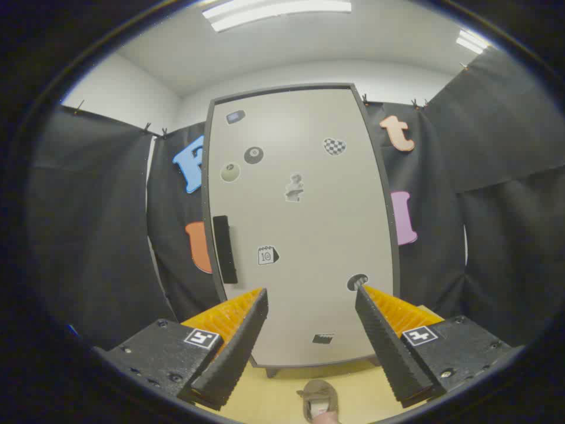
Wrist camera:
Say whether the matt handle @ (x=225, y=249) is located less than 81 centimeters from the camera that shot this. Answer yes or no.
yes

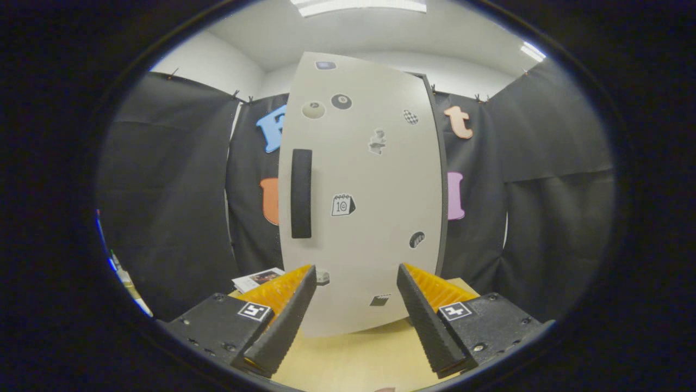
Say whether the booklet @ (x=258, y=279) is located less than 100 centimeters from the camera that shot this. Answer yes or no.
yes

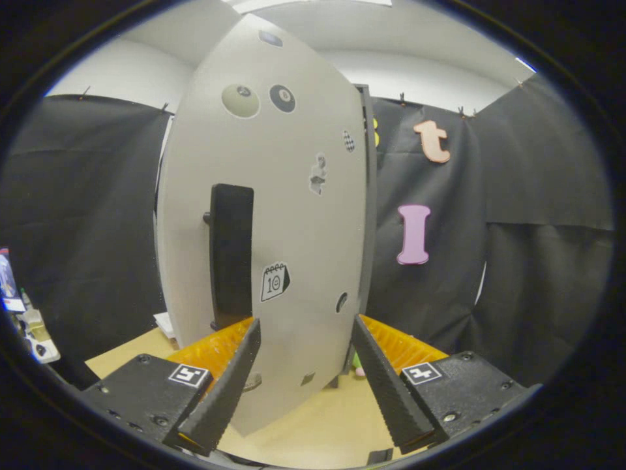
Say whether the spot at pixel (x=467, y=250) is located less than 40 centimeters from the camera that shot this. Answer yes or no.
no

